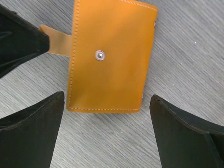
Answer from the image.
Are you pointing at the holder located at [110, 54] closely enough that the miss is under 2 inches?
yes
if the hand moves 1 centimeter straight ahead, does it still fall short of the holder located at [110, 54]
yes
